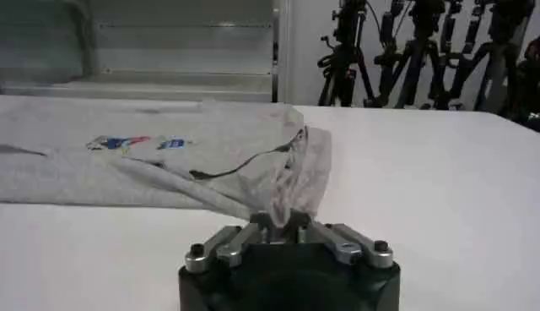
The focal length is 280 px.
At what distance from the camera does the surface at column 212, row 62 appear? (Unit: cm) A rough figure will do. It's roughly 129 cm from the lens.
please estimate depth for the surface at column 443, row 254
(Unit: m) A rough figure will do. It's about 0.20 m away.
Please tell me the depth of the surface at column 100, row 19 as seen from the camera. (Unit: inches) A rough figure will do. It's about 50 in away.
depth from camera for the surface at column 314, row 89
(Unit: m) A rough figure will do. Roughly 1.35 m.
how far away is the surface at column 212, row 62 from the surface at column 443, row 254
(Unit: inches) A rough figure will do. 50 in
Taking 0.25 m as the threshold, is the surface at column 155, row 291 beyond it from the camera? no
